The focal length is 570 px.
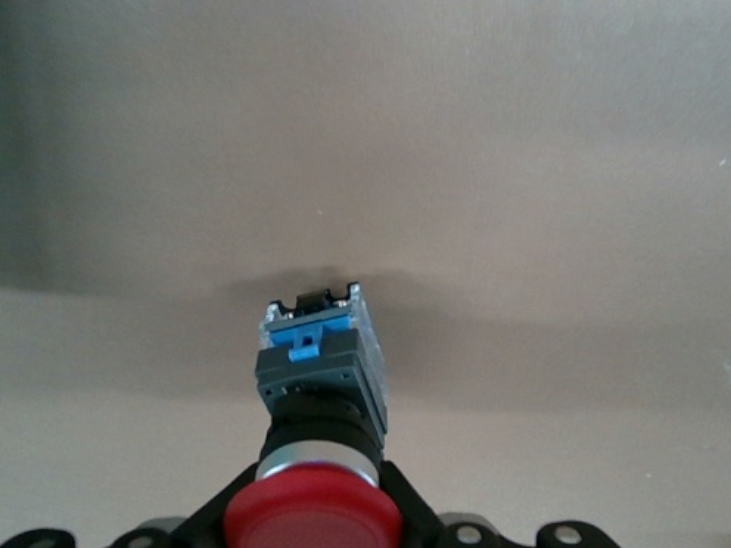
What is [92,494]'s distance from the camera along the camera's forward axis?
0.788ft

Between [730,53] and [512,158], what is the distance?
0.219 feet

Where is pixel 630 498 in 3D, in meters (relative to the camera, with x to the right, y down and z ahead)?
(0.112, 0.095, 0.241)

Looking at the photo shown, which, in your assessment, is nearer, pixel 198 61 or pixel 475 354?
pixel 198 61

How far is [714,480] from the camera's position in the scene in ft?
0.78

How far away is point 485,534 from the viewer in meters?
0.11

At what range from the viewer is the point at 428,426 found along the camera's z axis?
22.4cm

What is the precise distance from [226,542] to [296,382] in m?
0.04

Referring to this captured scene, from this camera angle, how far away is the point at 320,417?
139 mm

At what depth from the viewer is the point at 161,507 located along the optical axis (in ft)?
0.80

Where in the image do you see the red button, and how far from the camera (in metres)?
(314, 538), 0.121 metres

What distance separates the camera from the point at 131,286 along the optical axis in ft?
0.65

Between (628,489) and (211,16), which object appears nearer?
(211,16)

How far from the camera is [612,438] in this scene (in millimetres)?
226

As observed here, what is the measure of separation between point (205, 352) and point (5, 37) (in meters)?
0.12

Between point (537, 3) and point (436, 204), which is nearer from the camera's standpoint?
point (537, 3)

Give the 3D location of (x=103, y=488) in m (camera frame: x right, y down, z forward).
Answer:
(-0.110, 0.090, 0.239)
